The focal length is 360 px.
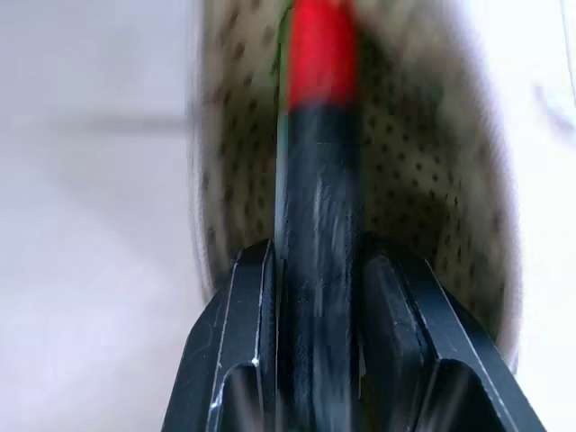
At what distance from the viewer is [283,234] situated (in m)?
0.08

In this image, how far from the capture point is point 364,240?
84mm

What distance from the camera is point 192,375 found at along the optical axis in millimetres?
56

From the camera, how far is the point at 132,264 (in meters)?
0.15

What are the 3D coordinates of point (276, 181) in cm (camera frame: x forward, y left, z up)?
(9.2, 0.2, 0.9)

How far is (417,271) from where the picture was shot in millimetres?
71

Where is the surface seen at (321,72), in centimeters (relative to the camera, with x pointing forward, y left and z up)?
(8.6, -0.9, 3.5)

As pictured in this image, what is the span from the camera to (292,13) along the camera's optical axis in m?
0.09

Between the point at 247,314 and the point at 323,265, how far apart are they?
0.069ft

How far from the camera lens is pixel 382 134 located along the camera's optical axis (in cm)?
11.8

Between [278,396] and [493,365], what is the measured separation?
0.138 feet

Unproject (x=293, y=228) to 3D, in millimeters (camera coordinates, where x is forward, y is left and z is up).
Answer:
(81, -2, -3)

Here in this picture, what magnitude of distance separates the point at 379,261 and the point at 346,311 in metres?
0.01

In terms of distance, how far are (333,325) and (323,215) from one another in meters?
0.02

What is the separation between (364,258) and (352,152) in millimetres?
25

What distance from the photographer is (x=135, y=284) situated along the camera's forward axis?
0.15m

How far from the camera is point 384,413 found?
6.5cm

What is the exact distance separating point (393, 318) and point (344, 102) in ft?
0.17
